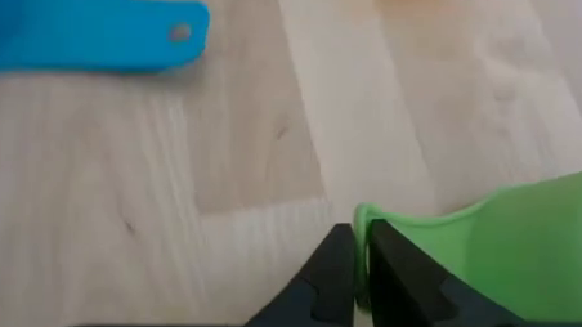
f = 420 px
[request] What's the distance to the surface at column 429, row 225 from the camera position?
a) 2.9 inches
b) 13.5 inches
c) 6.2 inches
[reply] c
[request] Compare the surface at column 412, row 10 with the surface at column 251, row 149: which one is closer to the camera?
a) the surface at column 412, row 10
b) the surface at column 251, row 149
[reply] b
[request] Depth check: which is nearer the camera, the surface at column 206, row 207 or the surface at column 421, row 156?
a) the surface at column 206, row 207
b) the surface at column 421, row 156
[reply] a
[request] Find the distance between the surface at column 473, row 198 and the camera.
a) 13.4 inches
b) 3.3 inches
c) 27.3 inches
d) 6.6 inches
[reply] d
